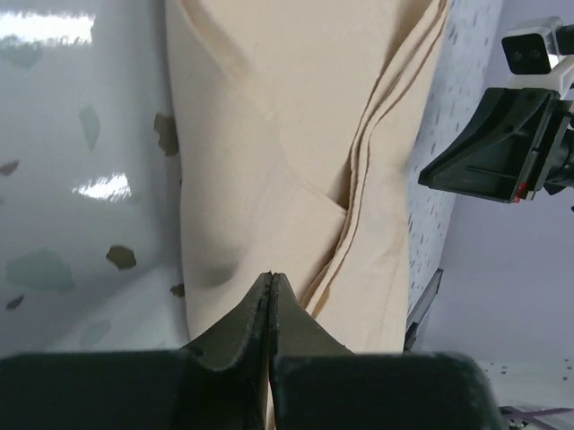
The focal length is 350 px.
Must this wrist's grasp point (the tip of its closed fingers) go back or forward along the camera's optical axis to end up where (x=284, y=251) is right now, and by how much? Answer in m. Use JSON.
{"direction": "forward", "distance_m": 0.069}

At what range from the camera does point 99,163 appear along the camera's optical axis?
0.374ft

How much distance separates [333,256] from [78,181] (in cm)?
19.7

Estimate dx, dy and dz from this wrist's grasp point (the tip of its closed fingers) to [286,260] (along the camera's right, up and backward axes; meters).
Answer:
(0.004, -0.002, -0.074)

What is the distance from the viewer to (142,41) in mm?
114

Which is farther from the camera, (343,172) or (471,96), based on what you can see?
(471,96)

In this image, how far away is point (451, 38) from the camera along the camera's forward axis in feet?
1.287

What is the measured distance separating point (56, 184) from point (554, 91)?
356 millimetres

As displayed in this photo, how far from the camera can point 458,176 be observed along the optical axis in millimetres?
306

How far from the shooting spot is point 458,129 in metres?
0.575

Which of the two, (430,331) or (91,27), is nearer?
(91,27)

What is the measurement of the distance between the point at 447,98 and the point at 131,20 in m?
0.441

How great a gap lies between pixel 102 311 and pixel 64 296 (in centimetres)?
1.7

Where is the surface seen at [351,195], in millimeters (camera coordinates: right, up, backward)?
(45, 17, -273)

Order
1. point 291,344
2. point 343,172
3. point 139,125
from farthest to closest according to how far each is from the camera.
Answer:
point 343,172, point 139,125, point 291,344

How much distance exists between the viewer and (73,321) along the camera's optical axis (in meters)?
0.122

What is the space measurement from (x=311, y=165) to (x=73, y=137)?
14.0 centimetres

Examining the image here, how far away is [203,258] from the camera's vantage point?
0.490 feet

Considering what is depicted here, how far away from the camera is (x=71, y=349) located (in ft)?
0.408

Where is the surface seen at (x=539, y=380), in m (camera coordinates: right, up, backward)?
(0.563, -0.371, -0.789)

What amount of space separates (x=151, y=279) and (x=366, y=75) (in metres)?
0.195

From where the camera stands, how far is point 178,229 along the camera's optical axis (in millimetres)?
150

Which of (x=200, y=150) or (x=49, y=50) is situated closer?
(x=49, y=50)

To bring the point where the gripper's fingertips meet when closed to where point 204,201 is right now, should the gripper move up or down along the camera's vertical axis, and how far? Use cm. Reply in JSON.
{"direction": "up", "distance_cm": 3.1}

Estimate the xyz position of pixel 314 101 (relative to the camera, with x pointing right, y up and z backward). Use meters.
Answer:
(0.013, 0.068, -0.204)

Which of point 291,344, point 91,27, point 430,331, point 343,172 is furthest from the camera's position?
point 430,331

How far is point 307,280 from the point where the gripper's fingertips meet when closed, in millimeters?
113
